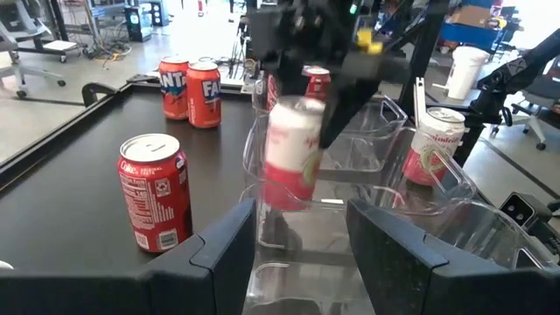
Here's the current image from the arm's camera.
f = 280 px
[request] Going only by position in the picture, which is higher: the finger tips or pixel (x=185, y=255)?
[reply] In the picture, the finger tips appear higher than pixel (x=185, y=255).
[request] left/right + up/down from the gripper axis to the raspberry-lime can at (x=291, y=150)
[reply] Move 0.2cm to the left and 3.0cm down.
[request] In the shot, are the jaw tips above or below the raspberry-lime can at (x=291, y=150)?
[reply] In the shot, the jaw tips are below the raspberry-lime can at (x=291, y=150).
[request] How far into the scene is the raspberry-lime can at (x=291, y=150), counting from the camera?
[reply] It's about 27.5cm away.
